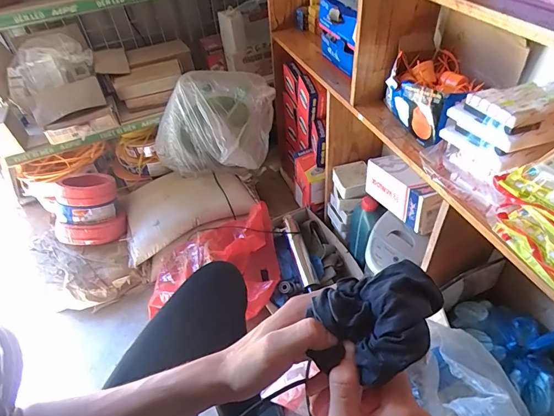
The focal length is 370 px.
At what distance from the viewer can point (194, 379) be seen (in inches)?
12.33

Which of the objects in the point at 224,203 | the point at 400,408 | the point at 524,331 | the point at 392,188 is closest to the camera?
the point at 400,408

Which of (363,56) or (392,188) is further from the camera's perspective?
(392,188)

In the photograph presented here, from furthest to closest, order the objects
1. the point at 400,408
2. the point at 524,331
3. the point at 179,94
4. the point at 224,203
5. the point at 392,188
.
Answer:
the point at 224,203
the point at 179,94
the point at 392,188
the point at 524,331
the point at 400,408

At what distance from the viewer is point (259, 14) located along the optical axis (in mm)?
1464

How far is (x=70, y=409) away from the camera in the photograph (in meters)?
0.34

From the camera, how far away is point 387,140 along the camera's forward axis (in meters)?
0.82

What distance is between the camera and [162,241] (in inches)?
54.25

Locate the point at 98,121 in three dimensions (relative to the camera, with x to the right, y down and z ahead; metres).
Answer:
(-0.668, -0.324, 1.374)

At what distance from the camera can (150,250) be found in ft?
4.50

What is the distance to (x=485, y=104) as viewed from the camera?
0.56 m

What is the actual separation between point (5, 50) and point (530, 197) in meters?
1.88

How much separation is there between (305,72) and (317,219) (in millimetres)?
522

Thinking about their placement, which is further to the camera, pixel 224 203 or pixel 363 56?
pixel 224 203

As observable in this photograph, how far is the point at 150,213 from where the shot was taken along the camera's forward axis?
1529 mm

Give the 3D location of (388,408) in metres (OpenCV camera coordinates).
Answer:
(0.078, 0.140, 0.256)

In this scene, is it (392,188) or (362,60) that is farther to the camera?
(392,188)

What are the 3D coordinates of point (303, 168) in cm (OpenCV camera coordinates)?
(9.8, -14.6, 136.0)

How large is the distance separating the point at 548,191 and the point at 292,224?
975 millimetres

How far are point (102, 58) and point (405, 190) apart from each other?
1.36 metres

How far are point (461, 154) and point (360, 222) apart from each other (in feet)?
1.60

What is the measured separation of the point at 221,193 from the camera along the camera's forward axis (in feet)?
4.67

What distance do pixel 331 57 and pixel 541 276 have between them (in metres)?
0.81
